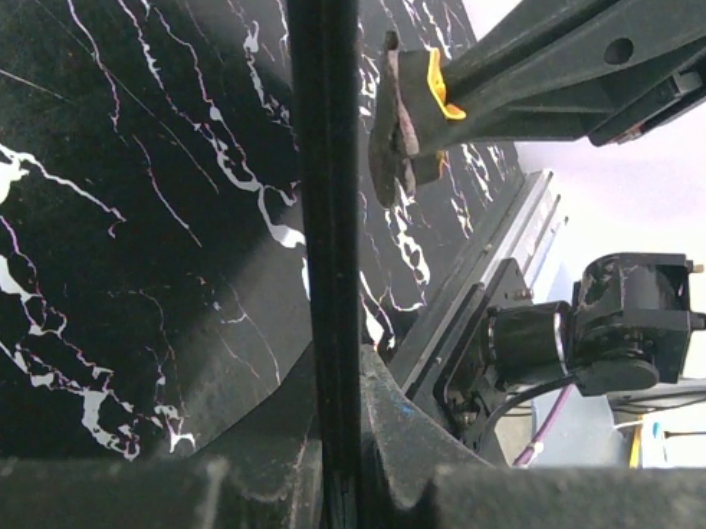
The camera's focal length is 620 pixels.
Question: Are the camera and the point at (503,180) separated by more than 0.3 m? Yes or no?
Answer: yes

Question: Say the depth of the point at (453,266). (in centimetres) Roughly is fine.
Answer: I'd say 48 cm.

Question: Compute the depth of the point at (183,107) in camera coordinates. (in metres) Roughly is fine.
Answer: About 0.28 m from the camera.

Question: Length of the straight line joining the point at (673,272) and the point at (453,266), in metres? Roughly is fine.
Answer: My estimate is 0.15 m.

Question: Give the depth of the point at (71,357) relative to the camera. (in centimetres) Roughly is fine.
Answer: Roughly 22 cm.

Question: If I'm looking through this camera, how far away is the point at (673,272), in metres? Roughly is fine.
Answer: It's roughly 0.41 m from the lens.

